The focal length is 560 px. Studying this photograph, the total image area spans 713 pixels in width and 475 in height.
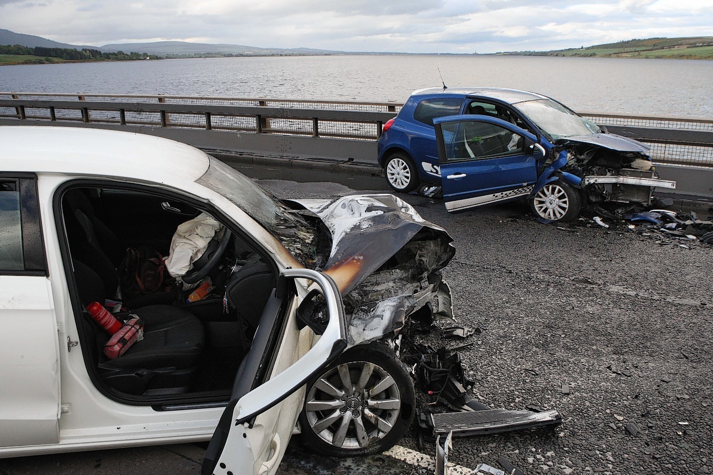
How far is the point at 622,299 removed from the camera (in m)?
5.38

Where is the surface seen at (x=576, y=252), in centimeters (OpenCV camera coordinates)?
(262, 18, 670)

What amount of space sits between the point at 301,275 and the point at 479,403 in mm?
1726

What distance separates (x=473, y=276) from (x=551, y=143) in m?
2.98

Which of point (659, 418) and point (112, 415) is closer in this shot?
point (112, 415)

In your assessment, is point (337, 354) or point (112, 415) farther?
point (112, 415)

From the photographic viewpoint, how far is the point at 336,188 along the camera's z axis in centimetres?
1045

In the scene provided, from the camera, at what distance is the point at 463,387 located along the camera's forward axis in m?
3.80

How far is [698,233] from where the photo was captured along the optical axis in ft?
23.2

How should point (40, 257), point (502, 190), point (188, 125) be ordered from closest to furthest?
point (40, 257) → point (502, 190) → point (188, 125)

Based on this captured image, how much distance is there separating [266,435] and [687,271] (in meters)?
5.33

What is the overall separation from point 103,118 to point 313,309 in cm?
1719

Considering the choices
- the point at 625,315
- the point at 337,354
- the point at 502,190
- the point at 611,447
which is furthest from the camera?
the point at 502,190

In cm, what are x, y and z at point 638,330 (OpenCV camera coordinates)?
(237, 78, 473)

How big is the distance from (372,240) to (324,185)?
7418mm

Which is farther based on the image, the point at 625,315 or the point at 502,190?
the point at 502,190

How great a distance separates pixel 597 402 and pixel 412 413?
4.60ft

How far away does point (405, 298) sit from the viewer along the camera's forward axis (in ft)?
10.7

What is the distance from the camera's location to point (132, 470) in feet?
10.3

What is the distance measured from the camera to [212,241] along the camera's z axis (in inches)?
151

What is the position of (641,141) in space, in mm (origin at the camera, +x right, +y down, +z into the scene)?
(4898, -1647, 9688)

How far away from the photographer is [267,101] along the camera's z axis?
14625mm

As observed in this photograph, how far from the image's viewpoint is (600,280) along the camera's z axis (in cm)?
585
